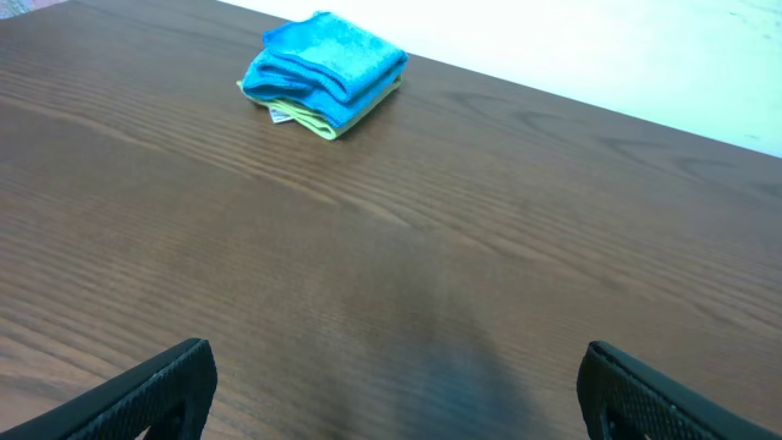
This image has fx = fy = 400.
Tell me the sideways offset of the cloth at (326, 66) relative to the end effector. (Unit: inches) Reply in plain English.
With respect to the gripper tips, the lateral displacement of the cloth at (326, 66) is 2.3 inches left.
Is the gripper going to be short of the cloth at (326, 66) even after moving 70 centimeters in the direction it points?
Nope
